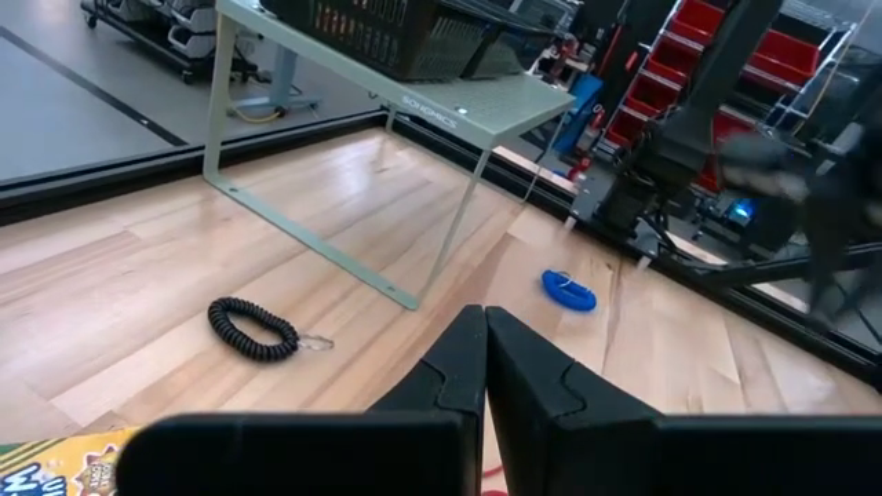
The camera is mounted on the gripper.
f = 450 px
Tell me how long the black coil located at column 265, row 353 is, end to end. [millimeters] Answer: approximately 60 mm
